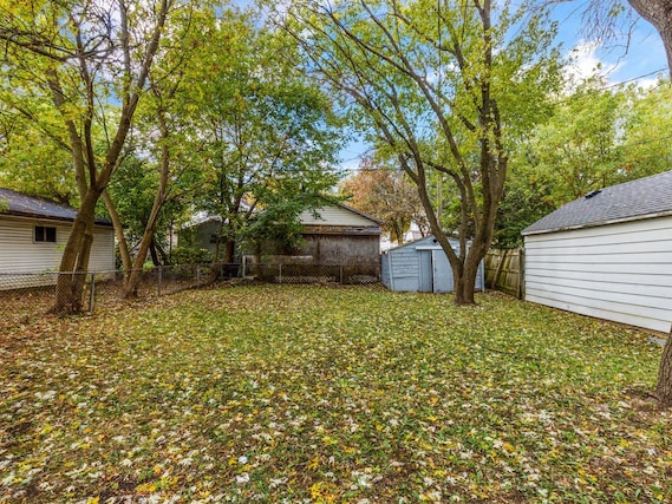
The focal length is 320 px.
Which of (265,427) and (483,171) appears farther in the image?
(483,171)

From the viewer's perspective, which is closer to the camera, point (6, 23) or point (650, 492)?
point (650, 492)

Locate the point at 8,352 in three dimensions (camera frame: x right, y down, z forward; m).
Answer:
(-4.51, 1.39, 4.53)

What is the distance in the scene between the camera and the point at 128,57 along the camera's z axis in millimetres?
6454

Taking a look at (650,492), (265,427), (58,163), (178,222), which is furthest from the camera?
(178,222)

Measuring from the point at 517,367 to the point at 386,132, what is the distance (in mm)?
6729

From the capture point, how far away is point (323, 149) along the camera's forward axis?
1288 cm

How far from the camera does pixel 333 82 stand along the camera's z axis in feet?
28.9

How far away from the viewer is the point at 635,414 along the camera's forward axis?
9.62 feet

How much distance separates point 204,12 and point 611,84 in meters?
10.00

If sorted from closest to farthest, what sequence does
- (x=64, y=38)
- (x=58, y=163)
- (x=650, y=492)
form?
1. (x=650, y=492)
2. (x=64, y=38)
3. (x=58, y=163)

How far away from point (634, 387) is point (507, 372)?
1.25 meters

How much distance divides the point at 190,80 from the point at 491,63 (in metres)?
6.69

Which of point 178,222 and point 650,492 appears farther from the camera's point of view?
point 178,222

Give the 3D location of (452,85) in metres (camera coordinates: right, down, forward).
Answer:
(2.88, -4.09, 7.88)

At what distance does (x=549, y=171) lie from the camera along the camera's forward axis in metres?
13.5

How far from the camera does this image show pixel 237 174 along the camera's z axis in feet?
38.8

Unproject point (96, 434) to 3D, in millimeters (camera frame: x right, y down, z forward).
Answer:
(-1961, 1499, 2674)

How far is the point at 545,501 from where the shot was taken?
6.35ft

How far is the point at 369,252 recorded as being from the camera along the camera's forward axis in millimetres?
14383

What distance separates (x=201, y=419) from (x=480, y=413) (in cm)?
256

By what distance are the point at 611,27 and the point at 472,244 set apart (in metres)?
5.00

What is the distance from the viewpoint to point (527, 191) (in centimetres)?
1454
